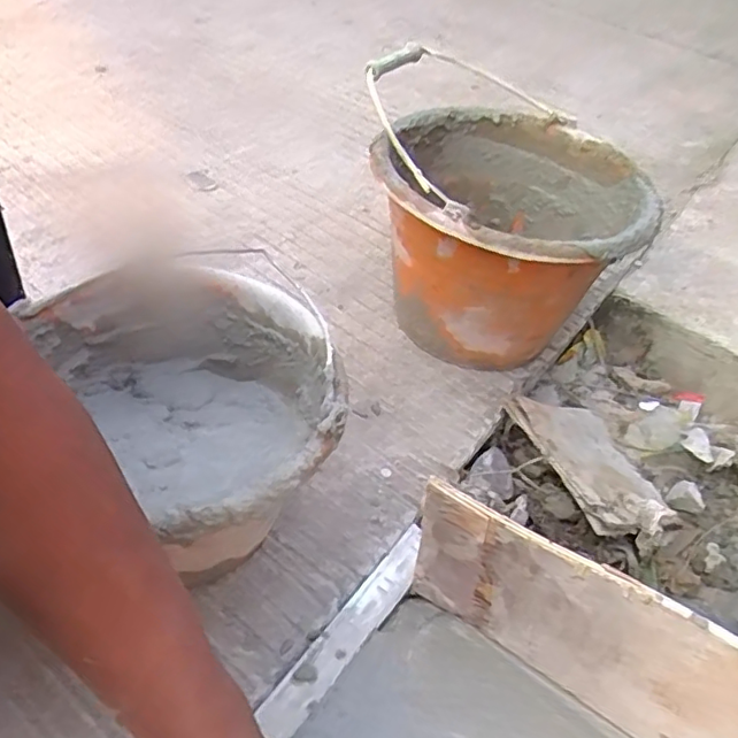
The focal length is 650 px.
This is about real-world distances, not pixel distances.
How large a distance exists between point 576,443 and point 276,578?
357mm

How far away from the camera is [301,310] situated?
49.8 centimetres

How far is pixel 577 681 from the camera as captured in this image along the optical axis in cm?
44.2

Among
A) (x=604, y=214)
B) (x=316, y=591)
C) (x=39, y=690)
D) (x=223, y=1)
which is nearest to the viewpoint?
(x=39, y=690)

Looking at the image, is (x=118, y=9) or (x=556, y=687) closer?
(x=556, y=687)

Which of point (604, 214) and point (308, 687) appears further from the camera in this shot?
point (604, 214)

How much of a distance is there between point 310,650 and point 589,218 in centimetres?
54.3

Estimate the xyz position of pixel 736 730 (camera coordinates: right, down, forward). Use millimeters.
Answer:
(212, 208, 373)

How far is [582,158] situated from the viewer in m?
0.721

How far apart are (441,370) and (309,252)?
0.254m

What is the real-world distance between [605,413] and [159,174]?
0.686m

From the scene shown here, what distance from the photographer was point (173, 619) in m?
0.282

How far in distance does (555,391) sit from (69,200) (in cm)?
67.4

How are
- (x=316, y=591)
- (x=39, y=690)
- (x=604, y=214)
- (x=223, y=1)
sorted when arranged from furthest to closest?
(x=223, y=1), (x=604, y=214), (x=316, y=591), (x=39, y=690)

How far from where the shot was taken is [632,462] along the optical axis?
2.398ft

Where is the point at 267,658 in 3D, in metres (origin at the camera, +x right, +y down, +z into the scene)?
(-0.073, 0.207, 0.464)

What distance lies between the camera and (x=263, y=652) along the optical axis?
467mm

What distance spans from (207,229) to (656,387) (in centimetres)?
62.4

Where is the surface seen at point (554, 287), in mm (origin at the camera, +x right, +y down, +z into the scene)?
(168, -73, 585)

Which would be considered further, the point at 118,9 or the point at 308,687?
the point at 118,9

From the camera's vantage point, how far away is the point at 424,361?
2.300 feet

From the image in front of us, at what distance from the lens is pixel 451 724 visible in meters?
0.439

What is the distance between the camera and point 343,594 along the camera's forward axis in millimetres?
508
